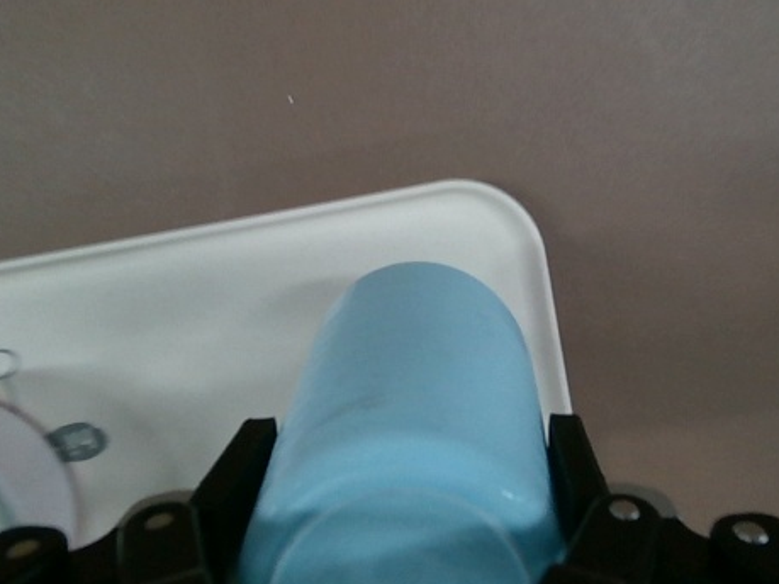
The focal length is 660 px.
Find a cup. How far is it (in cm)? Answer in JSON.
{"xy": [408, 376], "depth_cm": 13.1}
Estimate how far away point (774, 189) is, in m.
0.269
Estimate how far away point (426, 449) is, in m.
0.110
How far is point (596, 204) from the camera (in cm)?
26.7
